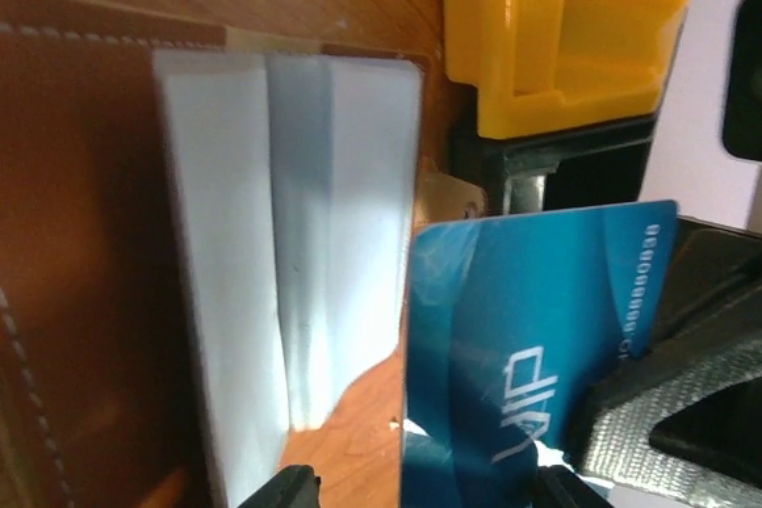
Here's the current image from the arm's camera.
**Question:** Which sideways direction is away from the yellow bin at pixel column 530, row 64 for the gripper, left or right?
**Answer:** left

**Question:** Should the robot shift its gripper right or left to close the space between the gripper and the blue VIP card?
**Answer:** right

**Question:** compared to the blue VIP card, is the yellow bin at pixel column 530, row 64 closer to or farther from the camera?
**Answer:** farther

**Question:** Considering only the vertical axis of the image, is the blue VIP card down or up from the yellow bin at pixel column 530, row 64?
**Answer:** down

